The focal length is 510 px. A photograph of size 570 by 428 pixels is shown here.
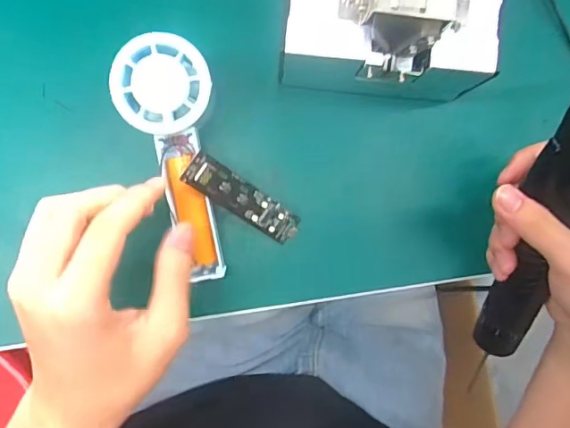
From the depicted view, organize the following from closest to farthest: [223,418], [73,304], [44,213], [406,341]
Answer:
1. [73,304]
2. [44,213]
3. [223,418]
4. [406,341]

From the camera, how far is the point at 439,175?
379 millimetres

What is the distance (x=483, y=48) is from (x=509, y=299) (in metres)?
0.167

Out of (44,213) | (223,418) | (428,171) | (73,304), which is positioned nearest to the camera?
(73,304)

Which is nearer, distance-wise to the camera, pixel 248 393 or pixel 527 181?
pixel 527 181

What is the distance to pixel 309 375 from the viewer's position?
50.7 cm

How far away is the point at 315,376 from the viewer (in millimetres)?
506

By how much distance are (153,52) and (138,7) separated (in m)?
0.092

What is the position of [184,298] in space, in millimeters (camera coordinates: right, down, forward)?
(-56, 47, 289)

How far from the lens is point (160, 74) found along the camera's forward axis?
0.999 ft

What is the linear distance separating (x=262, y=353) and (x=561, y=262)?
1.077 ft

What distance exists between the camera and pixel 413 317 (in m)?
0.587

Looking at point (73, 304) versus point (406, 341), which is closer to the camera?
point (73, 304)

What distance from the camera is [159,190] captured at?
0.923 feet

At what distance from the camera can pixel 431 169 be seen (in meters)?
0.381

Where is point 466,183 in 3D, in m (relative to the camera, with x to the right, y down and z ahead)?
(0.134, -0.023, 0.376)

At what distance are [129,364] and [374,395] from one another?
32.7cm

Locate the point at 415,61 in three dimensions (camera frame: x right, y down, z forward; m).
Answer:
(0.076, -0.089, 0.297)

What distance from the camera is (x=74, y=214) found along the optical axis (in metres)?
0.266

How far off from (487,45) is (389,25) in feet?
0.199

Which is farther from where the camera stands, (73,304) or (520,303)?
(520,303)

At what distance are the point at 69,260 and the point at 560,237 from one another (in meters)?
0.262

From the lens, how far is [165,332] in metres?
0.280
